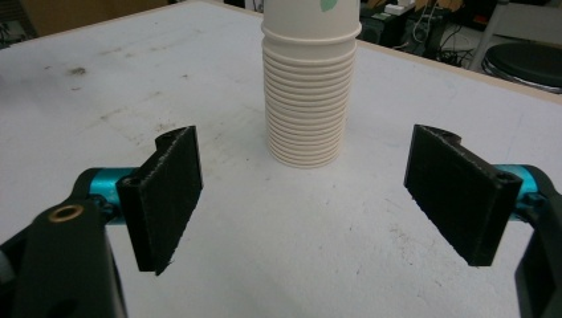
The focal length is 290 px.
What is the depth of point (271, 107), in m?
0.236
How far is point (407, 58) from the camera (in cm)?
42.5
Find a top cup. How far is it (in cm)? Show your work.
Location: (309, 21)
Endpoints: (264, 21), (358, 21)
Apparent size = 358 - 264 = 94 px
Real size ≈ 6.3 cm
Distance from the camera = focal length × real size / apparent size = 290 × 6.3 / 94 = 19.4 cm
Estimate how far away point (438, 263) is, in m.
0.190
